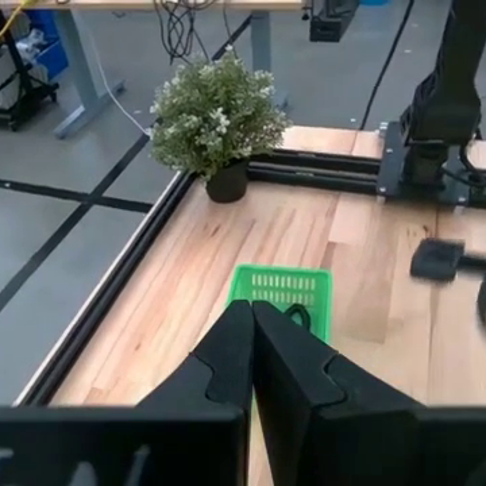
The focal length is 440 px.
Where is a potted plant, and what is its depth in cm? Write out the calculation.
Pixel: (223, 123)
Endpoints: (165, 84), (265, 153)
Size in the image = sqrt((265 - 165)^2 + (153 - 84)^2) = 121 px
Real size: about 16.6 cm
Distance from the camera = focal length * real size / size in the image = 440 * 16.6 / 121 = 60.4 cm
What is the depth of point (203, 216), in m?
0.699
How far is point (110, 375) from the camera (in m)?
0.511
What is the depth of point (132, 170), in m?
2.375
